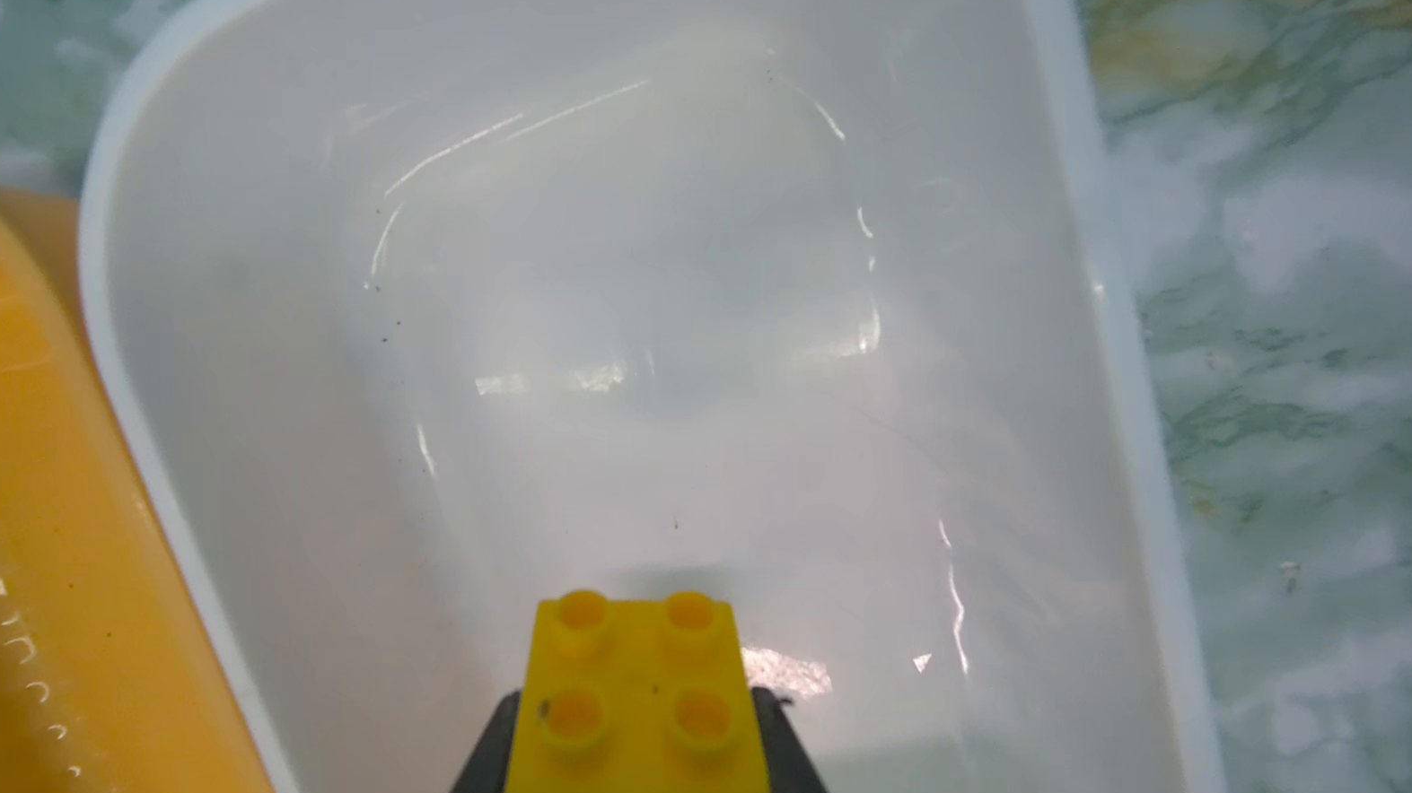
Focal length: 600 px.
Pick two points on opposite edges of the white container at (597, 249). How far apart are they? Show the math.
Actual span ≈ 16.1 cm
Edge pixels: (163, 523), (1138, 341)
Apparent span = √((1138 − 163)² + (523 − 341)²) = 992 px
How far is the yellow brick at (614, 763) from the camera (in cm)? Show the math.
Actual span ≈ 3.1 cm
Edge pixels: (510, 763), (765, 763)
Apparent span = 765 − 510 = 255 px
Depth = focal length × actual span / apparent span = 600 × 3.1 / 255 = 7.3 cm
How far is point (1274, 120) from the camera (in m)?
0.131
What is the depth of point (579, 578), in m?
0.170
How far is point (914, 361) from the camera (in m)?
0.146
